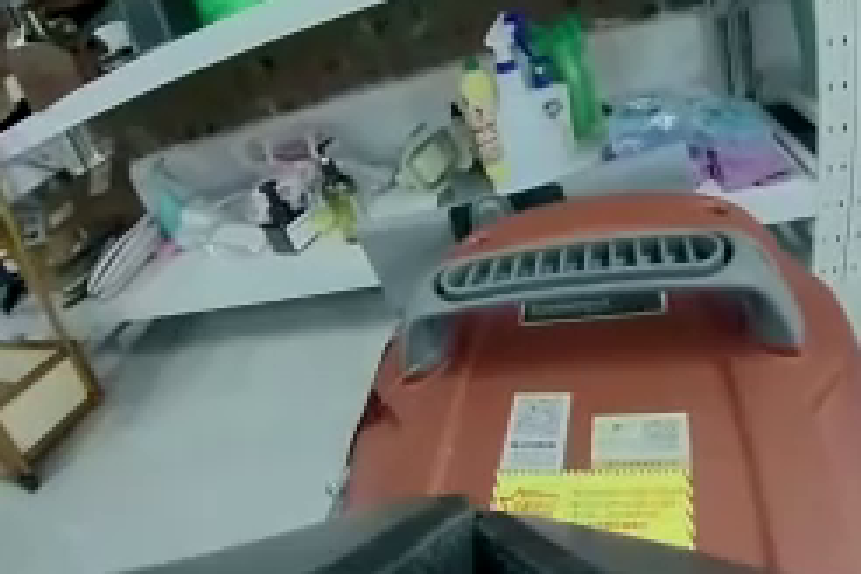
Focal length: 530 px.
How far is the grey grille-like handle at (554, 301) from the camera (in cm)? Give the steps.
Actual size ≈ 13.0 cm
Opposite edges: (407, 311), (784, 286)
Size in pixels = √((784 − 407)² + (311 − 286)²) = 378 px
Depth = focal length × actual size ÷ size in pixels = 530 × 13.0 ÷ 378 = 18.2 cm
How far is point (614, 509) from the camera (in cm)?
14.7
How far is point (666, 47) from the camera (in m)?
1.190
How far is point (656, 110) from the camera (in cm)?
81.3
